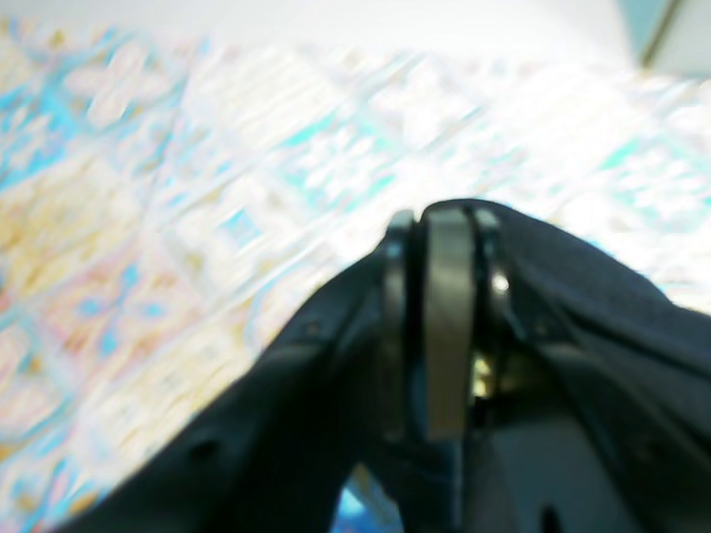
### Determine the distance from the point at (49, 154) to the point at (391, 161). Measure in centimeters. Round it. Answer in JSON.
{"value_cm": 27}

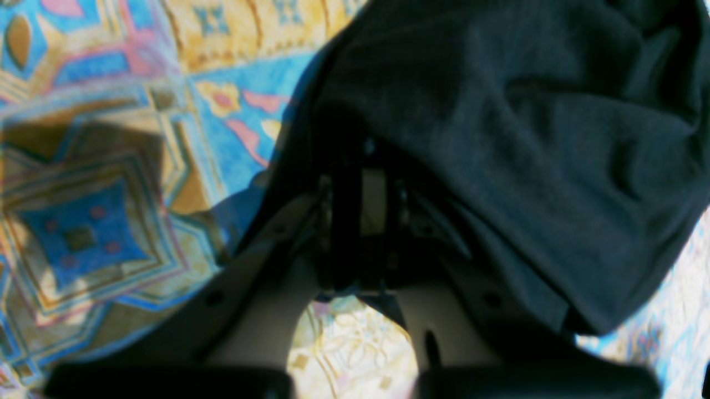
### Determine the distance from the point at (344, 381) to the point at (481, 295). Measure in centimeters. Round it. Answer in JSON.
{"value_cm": 11}

